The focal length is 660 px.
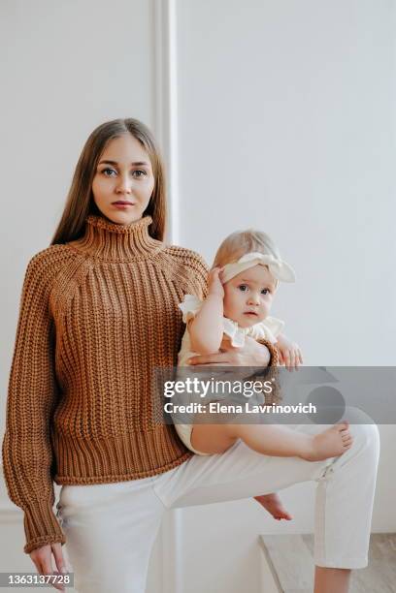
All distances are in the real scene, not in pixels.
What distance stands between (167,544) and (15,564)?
1.56 feet

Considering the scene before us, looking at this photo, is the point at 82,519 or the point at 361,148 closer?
the point at 82,519

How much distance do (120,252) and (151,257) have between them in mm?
70

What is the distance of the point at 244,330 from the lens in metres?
1.36

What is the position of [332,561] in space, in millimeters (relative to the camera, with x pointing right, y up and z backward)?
(246, -487, -1217)

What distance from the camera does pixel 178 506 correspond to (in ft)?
4.67

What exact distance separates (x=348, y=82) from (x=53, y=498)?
1.55m

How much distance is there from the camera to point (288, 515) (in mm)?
1476

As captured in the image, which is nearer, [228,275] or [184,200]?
[228,275]

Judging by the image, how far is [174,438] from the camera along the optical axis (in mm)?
1381

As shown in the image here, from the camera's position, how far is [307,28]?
6.93 feet

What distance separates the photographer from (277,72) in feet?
6.89

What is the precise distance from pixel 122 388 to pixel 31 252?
2.74 feet

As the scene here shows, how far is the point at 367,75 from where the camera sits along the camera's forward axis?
6.99 feet

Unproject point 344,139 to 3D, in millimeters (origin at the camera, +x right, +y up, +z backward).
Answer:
(467, 505, -2123)

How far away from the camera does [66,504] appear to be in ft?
4.42

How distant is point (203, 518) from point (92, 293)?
106 cm

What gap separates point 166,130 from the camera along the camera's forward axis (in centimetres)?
203

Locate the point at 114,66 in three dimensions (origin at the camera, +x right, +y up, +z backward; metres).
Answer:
(-0.26, 0.71, -2.06)

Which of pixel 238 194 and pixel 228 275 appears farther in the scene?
pixel 238 194

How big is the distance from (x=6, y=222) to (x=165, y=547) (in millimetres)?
1130
